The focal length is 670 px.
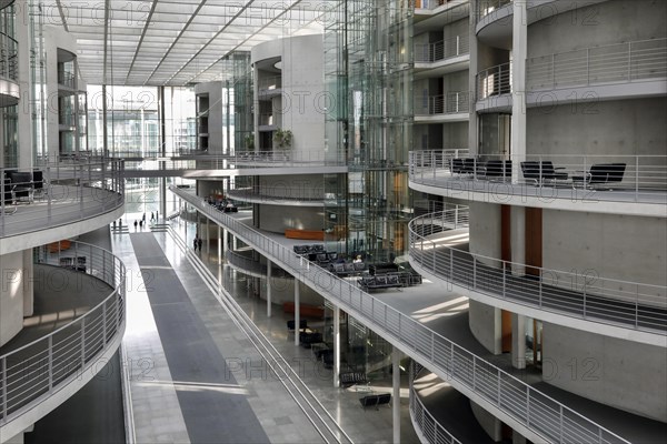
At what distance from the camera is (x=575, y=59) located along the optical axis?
328 inches

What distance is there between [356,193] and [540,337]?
9151 millimetres

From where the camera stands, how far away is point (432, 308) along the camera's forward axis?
11727 mm

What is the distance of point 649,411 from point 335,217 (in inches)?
464

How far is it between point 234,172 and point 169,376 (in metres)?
5.69

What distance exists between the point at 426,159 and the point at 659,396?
11.1 meters

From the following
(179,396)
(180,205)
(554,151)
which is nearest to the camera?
(554,151)

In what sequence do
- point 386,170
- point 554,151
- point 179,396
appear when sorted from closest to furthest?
point 554,151
point 179,396
point 386,170

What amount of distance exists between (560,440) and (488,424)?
285 centimetres

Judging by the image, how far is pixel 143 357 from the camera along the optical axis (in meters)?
15.8

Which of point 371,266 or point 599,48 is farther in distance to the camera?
point 371,266

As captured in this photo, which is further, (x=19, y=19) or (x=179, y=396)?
(x=179, y=396)

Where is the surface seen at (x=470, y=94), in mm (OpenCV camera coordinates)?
(2138, -1982, 10453)

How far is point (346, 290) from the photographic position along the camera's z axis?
13.2 metres

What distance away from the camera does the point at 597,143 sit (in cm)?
818

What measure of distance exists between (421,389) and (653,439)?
174 inches

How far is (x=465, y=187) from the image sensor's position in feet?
28.1

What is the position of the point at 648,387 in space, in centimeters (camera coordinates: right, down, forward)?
(335, 177, 713)

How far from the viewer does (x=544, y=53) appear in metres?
8.76

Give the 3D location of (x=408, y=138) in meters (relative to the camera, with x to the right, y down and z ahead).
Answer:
(1.87, -2.09, 16.70)

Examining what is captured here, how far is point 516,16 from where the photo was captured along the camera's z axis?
27.1ft

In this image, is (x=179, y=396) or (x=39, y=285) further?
(x=179, y=396)

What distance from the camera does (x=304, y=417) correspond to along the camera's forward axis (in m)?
12.5
